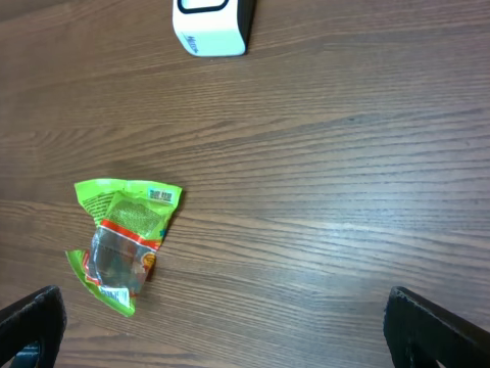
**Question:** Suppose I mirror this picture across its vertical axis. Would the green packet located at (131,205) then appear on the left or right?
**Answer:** right

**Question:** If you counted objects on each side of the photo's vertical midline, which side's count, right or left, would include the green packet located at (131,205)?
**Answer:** left

